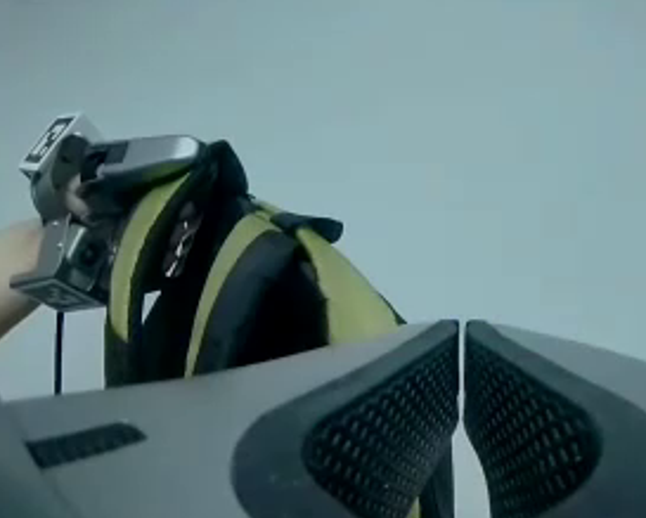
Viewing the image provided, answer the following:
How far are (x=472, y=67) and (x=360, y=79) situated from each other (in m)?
0.227

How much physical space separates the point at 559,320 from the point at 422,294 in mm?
249

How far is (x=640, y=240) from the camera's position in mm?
492

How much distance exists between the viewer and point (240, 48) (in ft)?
2.402

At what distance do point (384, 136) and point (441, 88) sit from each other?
0.482ft

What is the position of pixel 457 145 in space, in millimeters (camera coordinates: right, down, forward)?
(237, -203, 597)

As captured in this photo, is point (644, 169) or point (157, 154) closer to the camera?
point (157, 154)

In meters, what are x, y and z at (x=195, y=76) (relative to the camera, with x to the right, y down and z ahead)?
(-0.305, -0.376, 0.761)

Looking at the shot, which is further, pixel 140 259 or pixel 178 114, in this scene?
pixel 178 114

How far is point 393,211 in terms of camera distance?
0.632 metres

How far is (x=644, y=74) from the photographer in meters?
0.465

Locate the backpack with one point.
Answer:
(218, 280)

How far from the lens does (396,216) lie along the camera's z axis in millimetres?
631

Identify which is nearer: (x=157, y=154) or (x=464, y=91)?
(x=157, y=154)

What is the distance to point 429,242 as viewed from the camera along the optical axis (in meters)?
0.613

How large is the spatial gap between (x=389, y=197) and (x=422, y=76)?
25.1cm

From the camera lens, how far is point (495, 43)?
1.870 ft

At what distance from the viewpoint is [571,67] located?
520 millimetres
